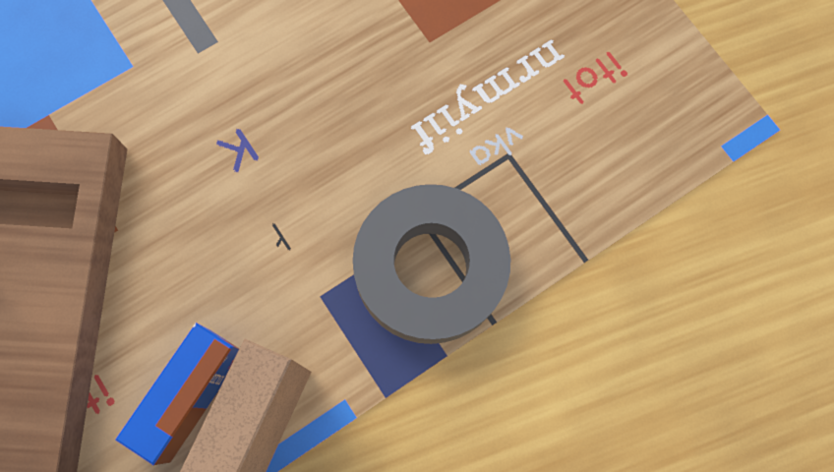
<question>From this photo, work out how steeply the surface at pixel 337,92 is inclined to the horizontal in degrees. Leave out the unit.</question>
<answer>0</answer>
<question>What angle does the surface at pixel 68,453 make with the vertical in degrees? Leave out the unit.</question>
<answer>0</answer>
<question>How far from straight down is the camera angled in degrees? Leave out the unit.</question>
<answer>14</answer>
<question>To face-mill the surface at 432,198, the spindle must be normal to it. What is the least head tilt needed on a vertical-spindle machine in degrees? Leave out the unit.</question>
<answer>0</answer>
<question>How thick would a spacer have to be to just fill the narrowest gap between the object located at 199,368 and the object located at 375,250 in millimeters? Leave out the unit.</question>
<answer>55</answer>
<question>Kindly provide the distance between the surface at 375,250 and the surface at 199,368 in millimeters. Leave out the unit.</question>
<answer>85</answer>
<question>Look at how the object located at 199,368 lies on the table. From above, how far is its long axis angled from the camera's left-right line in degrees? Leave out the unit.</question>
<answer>58</answer>
